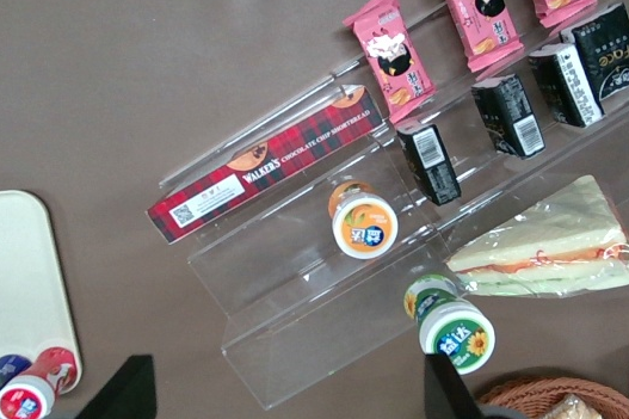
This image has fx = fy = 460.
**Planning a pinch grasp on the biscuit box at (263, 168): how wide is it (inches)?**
About 1.5 in.

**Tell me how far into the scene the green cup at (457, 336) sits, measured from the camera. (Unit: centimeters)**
About 34.9 cm.

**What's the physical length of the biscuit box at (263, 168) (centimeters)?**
About 23.5 cm.

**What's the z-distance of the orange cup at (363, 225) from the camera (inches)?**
About 15.3 in.

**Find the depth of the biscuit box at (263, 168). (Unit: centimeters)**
About 43.4 cm.

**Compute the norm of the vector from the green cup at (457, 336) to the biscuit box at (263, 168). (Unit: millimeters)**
About 224 mm.

